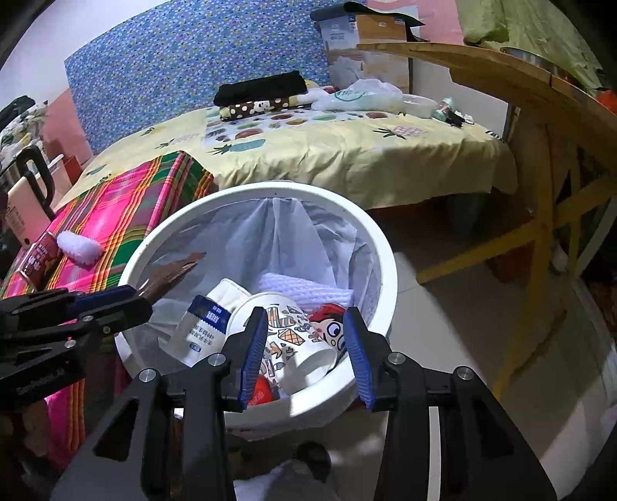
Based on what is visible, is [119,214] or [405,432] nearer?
[405,432]

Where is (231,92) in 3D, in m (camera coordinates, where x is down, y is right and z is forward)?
(-0.739, -0.320, 0.859)

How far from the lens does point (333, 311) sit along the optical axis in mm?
219

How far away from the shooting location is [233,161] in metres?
0.53

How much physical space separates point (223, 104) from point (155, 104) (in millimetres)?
561

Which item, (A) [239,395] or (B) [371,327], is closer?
(A) [239,395]

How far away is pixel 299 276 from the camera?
0.30 meters

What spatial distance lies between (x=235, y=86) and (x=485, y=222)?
1.26m

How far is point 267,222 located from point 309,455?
0.51 meters

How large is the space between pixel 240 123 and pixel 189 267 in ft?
2.82

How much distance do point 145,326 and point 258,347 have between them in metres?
0.14

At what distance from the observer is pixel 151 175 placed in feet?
1.17

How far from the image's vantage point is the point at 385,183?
22.87 inches

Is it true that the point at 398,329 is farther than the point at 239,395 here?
Yes

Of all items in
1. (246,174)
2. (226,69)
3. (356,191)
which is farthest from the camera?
(226,69)

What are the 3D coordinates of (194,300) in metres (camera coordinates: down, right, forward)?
(0.039, -0.093, 0.190)

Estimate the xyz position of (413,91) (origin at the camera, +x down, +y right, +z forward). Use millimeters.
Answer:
(-884, 602, 952)

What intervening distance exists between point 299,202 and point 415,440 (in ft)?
0.79

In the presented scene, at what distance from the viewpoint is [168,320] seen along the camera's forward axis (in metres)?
0.20

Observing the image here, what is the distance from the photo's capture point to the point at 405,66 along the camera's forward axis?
32.45 inches

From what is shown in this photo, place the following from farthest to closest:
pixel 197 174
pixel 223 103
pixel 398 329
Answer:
pixel 223 103
pixel 398 329
pixel 197 174

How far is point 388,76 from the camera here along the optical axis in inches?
33.66

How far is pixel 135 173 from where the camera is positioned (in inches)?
14.59
